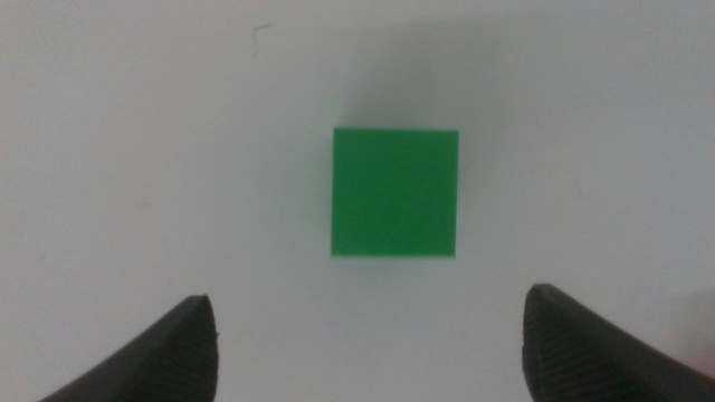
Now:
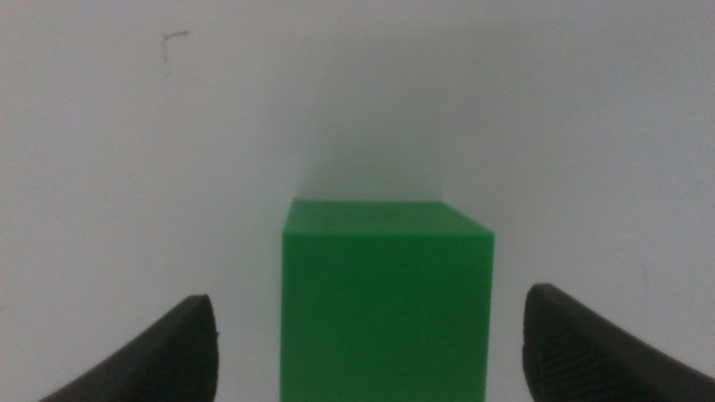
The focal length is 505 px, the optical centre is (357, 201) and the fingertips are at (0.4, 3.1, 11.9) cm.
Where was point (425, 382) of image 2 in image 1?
[413, 234]
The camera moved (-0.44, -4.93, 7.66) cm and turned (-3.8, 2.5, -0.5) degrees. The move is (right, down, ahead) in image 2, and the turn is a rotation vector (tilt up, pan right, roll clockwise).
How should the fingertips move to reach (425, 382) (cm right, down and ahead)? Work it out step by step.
Same point in image 1: (413, 234)
Lens distortion: small
With the camera's turn undone = (413, 234) rotated by (3.8, -2.5, 0.5) degrees = (391, 201)
Shift in y = 201 - 382 = -181 px
Pixels from centre = 201 - 201 = 0 px
Depth = (focal length · move down - pixels from centre · move ahead) / shift = (505 · (-4.93) - 0 · 7.66) / (-181) = (-2489.65 - 0) / (-181) = -2489.65 / (-181) = 13.8 cm
Right of the camera = (x - centre x) · depth / focal length = (425 - 357) · 13.8 / 505 = 1.9 cm
Down from the camera = (y - centre y) · depth / focal length = (382 - 201) · 13.8 / 505 = 4.9 cm
Offset = (right, down, depth) - fingertips = (1.9, 4.9, 13.8) - (0.4, 3.1, 11.9) = (1.5, 1.8, 1.9) cm
Between the fingers? no
